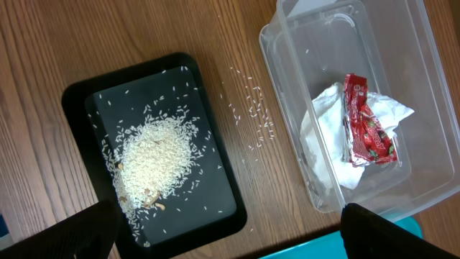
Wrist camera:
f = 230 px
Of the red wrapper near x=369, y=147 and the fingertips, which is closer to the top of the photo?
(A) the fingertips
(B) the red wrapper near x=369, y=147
B

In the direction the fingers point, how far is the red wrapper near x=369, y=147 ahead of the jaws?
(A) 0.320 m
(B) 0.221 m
B

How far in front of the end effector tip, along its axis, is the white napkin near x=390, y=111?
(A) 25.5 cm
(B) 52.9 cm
A

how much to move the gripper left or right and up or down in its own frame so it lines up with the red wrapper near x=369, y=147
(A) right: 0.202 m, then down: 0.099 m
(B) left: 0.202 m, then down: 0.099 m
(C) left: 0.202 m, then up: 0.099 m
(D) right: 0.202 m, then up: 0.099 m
A

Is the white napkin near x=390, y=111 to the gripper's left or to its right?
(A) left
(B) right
B

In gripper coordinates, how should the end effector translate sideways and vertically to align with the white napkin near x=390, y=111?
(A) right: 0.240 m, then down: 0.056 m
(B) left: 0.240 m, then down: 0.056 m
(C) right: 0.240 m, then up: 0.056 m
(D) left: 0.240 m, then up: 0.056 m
A

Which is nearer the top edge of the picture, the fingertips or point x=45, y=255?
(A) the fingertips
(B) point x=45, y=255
A

